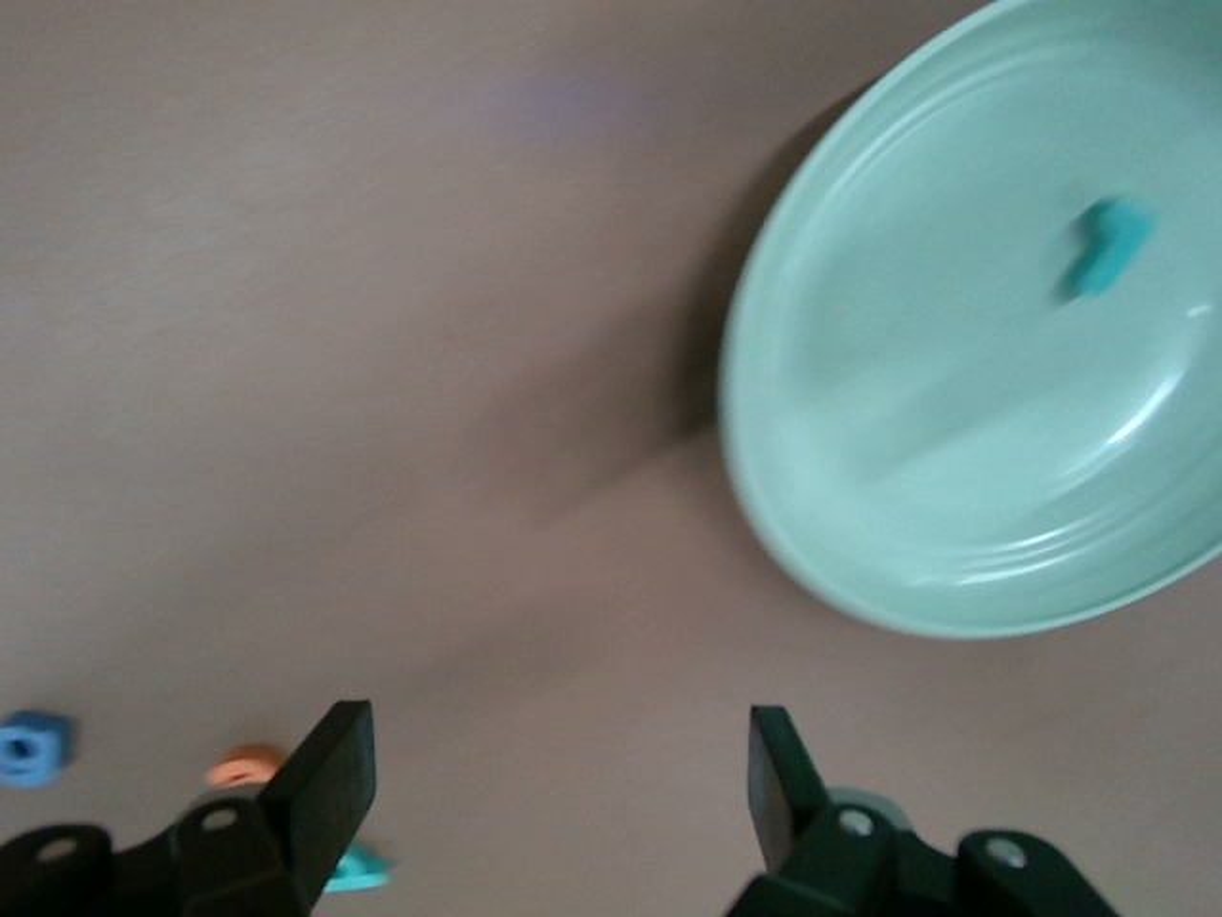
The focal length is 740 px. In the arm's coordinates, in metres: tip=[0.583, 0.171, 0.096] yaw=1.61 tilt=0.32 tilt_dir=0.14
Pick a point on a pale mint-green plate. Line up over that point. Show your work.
Pale mint-green plate: pixel (974, 449)
Where the gripper would land: (570, 513)
Offset right in the image: about 0.136 m
Offset up in the image: about 0.022 m
Image right, in the arm's axes = (cos(yaw), sin(yaw)) = (cos(1.61), sin(1.61)) = (-0.039, 0.999)
Image up, in the arm's axes = (-sin(yaw), cos(yaw)) = (-0.999, -0.039)
Move = offset right * image right + offset up * image up = 0.136 * (-0.039, 0.999) + 0.022 * (-0.999, -0.039) = (-0.027, 0.135) m
Target = tip + move = (0.583, 0.171) + (-0.027, 0.135) = (0.556, 0.306) m
Distance to move = sqrt((-0.027)^2 + 0.135^2) = 0.138 m
Lined up to begin with (within 0.02 m)? 0.138 >= 0.02, so no
